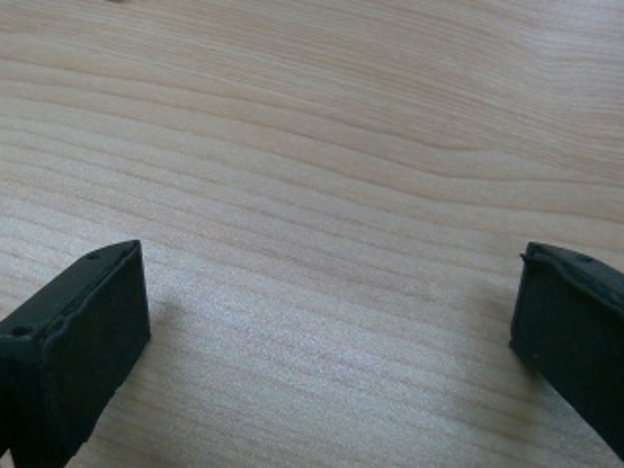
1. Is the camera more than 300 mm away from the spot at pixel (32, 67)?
nope
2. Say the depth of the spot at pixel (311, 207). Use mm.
121 mm
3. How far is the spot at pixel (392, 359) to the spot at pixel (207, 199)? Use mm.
66 mm
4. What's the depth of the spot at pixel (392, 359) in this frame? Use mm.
104 mm
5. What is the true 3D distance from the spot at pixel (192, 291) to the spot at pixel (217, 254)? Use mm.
12 mm
